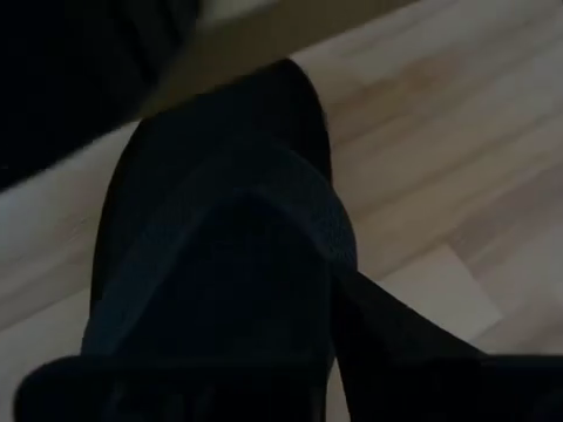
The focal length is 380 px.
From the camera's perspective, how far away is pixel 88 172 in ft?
0.68

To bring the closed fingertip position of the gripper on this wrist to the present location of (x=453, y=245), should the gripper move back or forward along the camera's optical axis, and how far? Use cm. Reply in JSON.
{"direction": "forward", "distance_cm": 7.5}

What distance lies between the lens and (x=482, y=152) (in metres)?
0.20

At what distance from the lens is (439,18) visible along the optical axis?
23.5 cm

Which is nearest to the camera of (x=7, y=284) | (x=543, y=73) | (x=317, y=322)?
(x=317, y=322)

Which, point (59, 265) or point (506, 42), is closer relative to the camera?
point (59, 265)

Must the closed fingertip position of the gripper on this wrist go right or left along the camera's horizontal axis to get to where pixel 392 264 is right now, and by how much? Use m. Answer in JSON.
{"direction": "right", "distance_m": 0.040}

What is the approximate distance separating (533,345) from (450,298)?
4.0cm

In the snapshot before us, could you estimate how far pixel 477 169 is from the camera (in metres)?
0.20

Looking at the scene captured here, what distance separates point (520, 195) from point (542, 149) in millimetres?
32

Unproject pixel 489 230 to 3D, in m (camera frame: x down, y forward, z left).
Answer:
(0.010, 0.186, -0.104)

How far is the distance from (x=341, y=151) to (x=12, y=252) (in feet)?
0.58

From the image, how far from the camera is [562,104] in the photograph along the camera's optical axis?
0.684ft

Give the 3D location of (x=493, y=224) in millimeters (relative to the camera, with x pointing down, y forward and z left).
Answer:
(7, 186, -106)

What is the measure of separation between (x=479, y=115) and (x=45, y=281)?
0.800 feet

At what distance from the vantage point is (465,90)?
215mm

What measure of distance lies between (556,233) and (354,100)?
12.5cm

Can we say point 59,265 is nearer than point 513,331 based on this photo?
No

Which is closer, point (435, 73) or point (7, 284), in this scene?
point (7, 284)

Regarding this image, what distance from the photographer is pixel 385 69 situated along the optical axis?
22.3cm

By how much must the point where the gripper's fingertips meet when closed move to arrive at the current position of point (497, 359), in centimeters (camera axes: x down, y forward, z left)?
(-0.6, -7.5, -0.7)

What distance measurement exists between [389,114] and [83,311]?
18.8 centimetres

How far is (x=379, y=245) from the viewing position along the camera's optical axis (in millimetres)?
186

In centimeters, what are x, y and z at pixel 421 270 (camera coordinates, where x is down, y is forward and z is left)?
(2.9, 18.1, -6.8)

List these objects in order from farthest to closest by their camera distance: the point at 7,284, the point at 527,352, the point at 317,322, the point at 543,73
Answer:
the point at 543,73, the point at 7,284, the point at 527,352, the point at 317,322

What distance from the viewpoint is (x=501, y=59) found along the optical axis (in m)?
0.22

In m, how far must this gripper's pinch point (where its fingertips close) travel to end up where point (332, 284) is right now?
0.02
